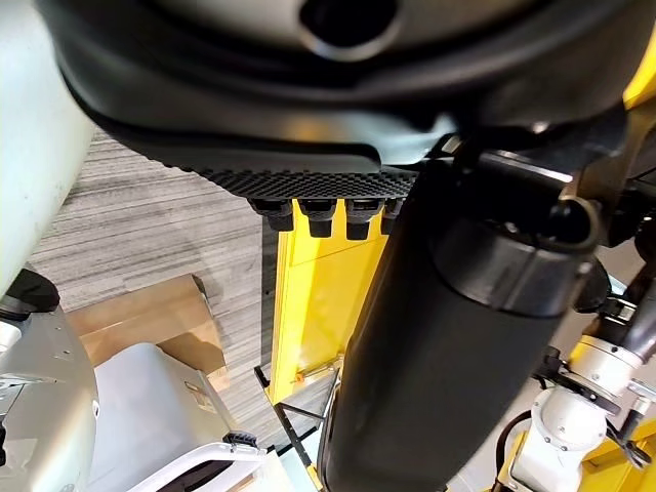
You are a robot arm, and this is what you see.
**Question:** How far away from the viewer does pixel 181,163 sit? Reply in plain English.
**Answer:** In this image, the depth of pixel 181,163 is roughly 6.1 cm.

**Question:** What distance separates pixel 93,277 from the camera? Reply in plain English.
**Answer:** In camera coordinates, pixel 93,277 has a depth of 74.5 cm.

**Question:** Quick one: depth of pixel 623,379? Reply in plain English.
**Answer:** In camera coordinates, pixel 623,379 has a depth of 27.5 cm.

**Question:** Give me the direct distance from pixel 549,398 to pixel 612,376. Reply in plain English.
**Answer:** The distance separating pixel 549,398 and pixel 612,376 is roughly 5.6 cm.

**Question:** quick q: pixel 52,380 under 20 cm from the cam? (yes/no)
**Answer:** no

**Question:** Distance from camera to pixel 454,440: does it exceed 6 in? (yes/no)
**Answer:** no

